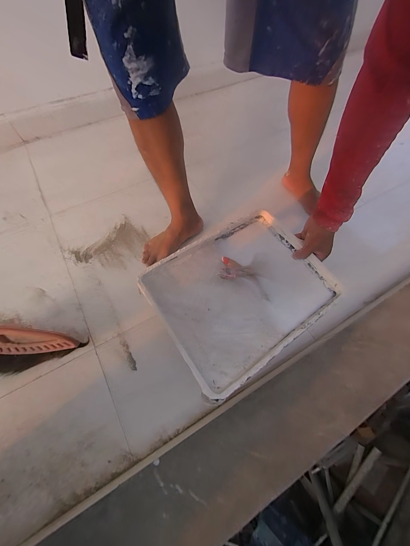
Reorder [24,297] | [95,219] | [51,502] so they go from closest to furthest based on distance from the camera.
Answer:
[51,502]
[24,297]
[95,219]

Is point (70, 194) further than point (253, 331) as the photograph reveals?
Yes

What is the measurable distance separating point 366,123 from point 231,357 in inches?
17.53

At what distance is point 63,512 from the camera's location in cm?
41.0

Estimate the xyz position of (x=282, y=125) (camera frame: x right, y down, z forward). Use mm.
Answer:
(329, -627, 921)

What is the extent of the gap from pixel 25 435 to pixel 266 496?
19.48 inches

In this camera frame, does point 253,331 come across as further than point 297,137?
No

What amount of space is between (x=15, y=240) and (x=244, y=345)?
0.77m

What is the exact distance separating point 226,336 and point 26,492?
498 millimetres

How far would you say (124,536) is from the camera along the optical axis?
12.80 inches

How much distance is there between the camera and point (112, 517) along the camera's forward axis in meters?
0.34

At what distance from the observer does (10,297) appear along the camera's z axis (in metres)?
0.60

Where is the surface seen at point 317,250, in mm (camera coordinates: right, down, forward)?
(247, -50, 477)

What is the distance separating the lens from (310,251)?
1.587ft

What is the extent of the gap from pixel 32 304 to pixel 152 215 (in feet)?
1.42

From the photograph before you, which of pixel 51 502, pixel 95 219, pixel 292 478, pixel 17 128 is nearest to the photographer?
pixel 292 478

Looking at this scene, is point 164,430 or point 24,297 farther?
point 24,297

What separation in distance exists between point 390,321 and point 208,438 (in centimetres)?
49.9

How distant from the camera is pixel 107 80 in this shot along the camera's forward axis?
3.009 ft

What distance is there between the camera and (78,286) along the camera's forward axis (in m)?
0.62

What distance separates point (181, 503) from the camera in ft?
1.15

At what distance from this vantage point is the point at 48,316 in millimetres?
583

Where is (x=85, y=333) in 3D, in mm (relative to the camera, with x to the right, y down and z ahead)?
(-312, 159, 568)
